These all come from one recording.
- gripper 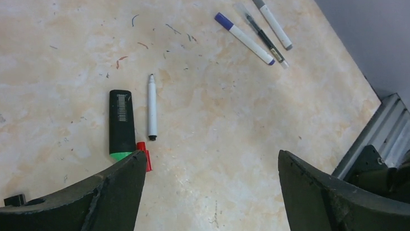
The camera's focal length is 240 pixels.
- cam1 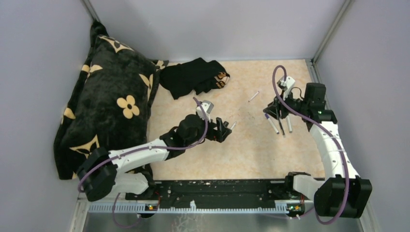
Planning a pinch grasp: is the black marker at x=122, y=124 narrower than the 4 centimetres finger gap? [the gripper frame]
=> Yes.
